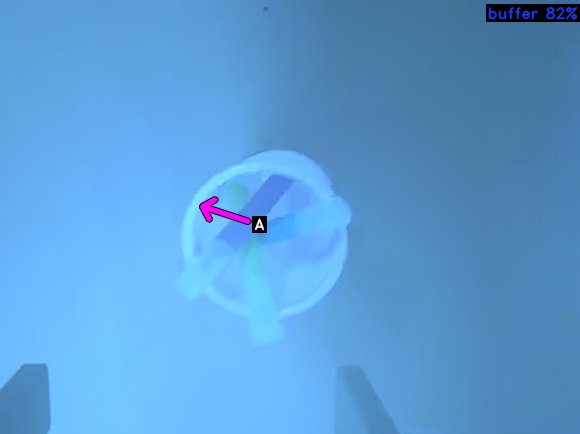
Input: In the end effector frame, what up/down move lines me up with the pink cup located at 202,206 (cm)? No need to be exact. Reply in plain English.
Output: From the hand camera's perspective, the pink cup located at 202,206 is offset from the gripper centerline by 4 cm up.
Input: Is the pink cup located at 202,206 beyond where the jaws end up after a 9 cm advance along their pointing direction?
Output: yes
